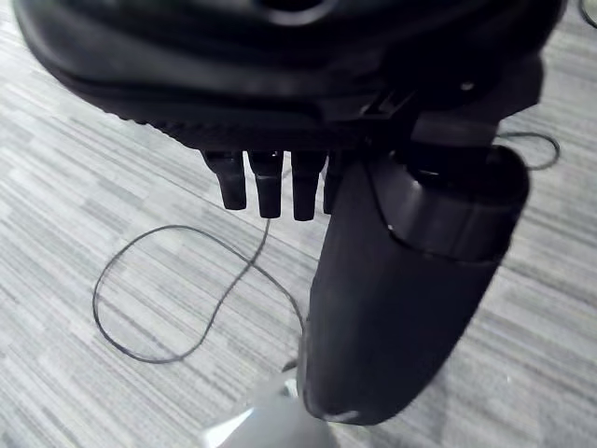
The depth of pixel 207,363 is 62.0 centimetres.
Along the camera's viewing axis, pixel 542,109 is 58.6 centimetres out.
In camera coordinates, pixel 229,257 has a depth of 66.3 centimetres.
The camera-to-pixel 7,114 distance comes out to 96.7 centimetres.
